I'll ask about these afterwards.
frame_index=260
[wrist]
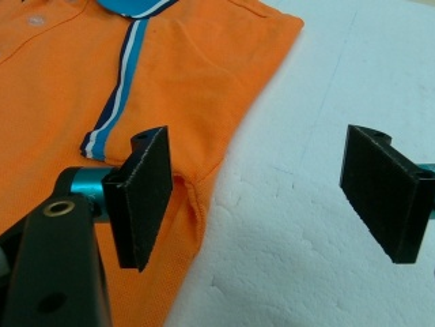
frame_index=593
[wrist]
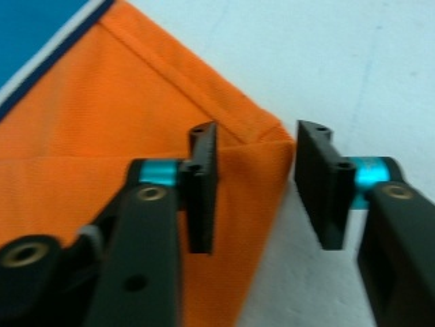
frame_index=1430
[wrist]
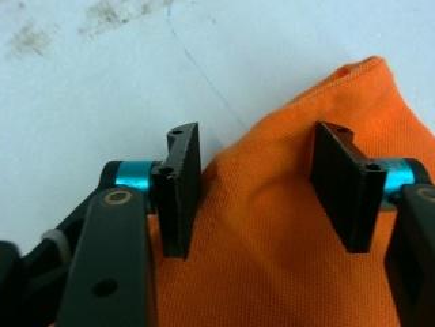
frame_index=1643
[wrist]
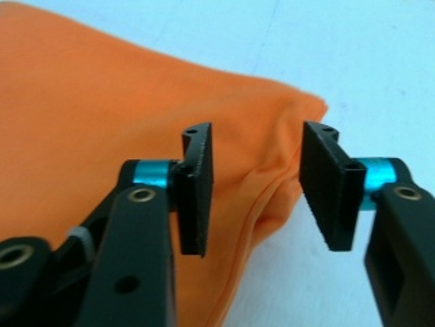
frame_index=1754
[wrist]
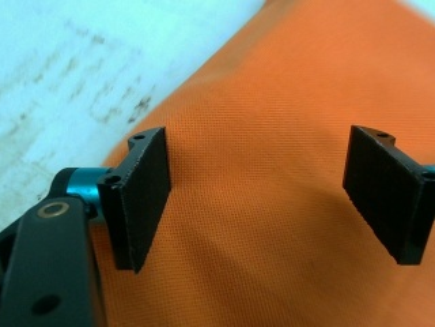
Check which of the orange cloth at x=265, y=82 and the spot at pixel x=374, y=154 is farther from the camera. orange cloth at x=265, y=82
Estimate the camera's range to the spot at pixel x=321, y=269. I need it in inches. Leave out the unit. 3.8
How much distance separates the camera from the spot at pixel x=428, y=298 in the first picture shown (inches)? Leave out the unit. 4.8
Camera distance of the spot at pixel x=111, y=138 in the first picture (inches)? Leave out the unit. 6.5
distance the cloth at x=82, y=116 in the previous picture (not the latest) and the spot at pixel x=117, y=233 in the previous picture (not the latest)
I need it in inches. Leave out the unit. 5.1
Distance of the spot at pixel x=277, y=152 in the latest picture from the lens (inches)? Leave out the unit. 4.4
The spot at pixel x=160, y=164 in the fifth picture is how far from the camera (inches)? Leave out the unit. 3.9
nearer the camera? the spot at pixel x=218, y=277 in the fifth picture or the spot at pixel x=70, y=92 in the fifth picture spot at pixel x=218, y=277 in the fifth picture
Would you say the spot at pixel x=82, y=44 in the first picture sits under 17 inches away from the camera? yes
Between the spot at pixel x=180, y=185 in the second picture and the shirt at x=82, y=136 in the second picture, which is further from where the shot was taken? shirt at x=82, y=136 in the second picture
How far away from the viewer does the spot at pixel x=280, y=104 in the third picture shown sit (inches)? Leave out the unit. 4.7
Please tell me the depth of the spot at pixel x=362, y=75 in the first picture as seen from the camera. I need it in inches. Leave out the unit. 8.3
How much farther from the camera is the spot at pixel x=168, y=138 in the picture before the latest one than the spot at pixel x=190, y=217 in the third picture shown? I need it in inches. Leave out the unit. 2.9
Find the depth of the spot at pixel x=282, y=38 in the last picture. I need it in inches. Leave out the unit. 5.2
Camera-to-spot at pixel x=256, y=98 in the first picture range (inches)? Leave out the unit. 7.8
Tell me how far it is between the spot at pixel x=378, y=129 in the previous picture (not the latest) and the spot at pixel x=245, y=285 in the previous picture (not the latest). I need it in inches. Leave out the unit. 4.9
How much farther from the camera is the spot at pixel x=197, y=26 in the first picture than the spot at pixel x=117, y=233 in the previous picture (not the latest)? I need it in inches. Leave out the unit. 6.9
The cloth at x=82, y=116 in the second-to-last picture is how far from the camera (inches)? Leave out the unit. 6.8
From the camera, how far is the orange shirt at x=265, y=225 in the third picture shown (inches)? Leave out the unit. 3.8
